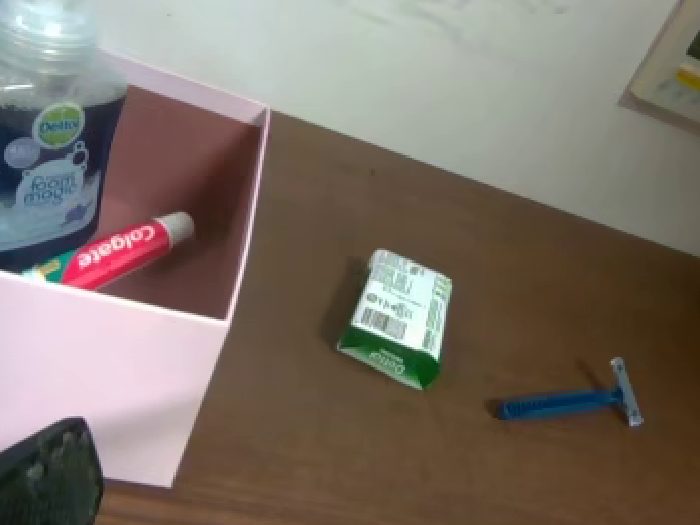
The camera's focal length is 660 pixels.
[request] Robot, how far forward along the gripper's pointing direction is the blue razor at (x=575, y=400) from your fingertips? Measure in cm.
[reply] 25.7 cm.
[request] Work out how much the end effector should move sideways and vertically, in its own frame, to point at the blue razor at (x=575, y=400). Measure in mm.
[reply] Right 102 mm; down 208 mm.
